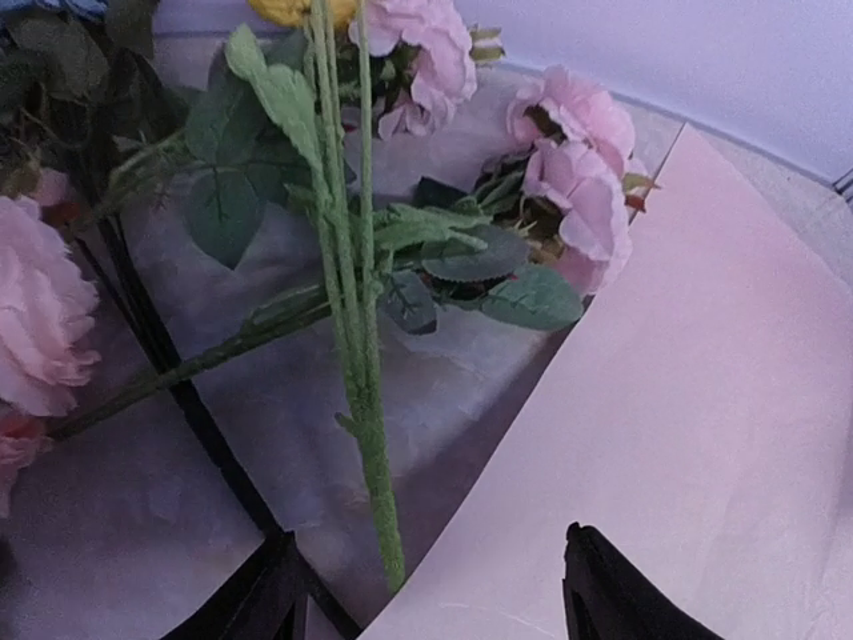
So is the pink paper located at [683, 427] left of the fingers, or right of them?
right
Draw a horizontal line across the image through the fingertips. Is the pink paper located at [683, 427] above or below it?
above
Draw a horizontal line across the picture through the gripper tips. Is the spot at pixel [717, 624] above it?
no
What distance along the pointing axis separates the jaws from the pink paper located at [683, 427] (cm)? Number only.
11.4
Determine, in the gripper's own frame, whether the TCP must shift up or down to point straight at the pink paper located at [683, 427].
down
